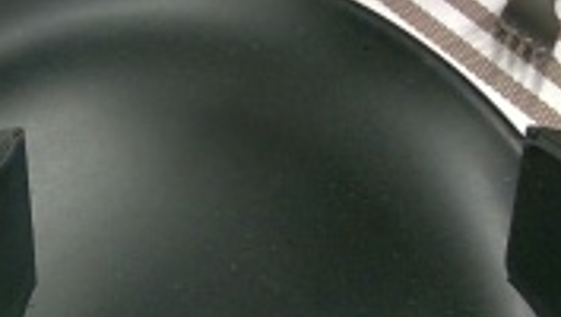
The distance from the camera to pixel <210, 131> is 0.18 m.
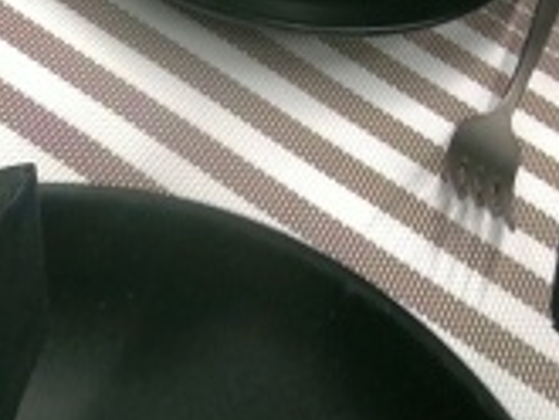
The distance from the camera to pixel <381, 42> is 0.25 m.
